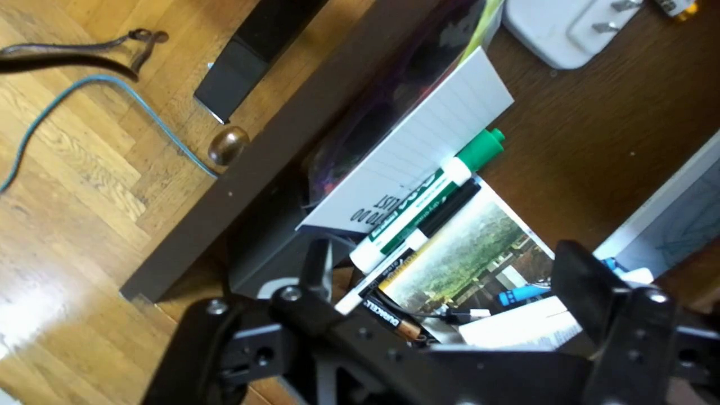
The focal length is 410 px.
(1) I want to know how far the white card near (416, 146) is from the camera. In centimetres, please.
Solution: ~21.9 centimetres
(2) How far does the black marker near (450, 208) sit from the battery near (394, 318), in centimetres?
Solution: ~8.7 centimetres
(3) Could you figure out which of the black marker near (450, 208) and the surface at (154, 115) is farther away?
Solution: the surface at (154, 115)
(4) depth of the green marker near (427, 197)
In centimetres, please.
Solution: ~25.2 centimetres
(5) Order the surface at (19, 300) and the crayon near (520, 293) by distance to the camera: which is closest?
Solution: the crayon near (520, 293)
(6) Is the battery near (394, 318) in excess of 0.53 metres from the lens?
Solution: nope
